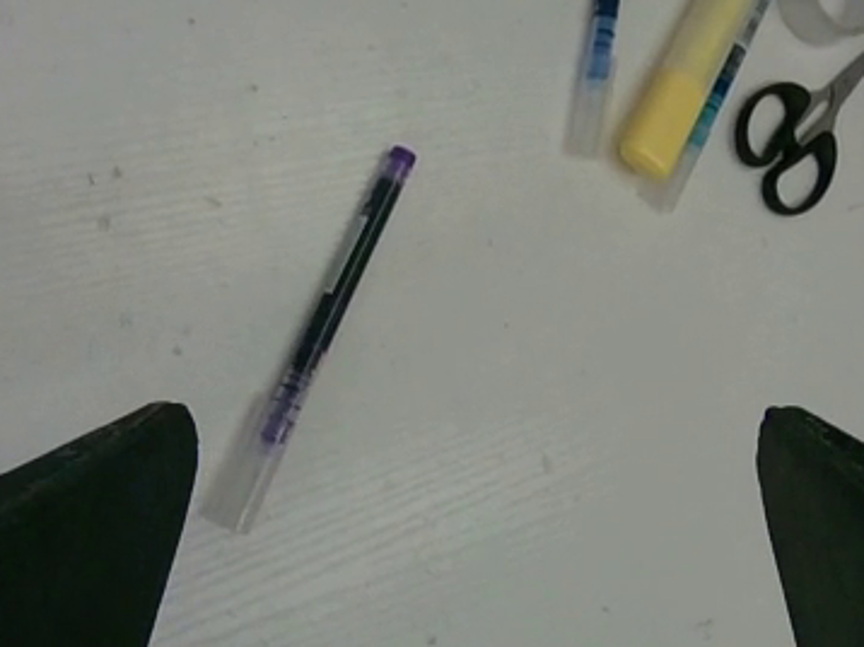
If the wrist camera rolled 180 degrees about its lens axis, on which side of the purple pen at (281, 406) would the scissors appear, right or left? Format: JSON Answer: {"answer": "left"}
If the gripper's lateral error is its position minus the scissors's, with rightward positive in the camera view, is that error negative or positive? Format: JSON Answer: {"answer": "negative"}
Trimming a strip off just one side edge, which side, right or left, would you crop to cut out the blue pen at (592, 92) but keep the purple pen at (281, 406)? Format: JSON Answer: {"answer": "right"}
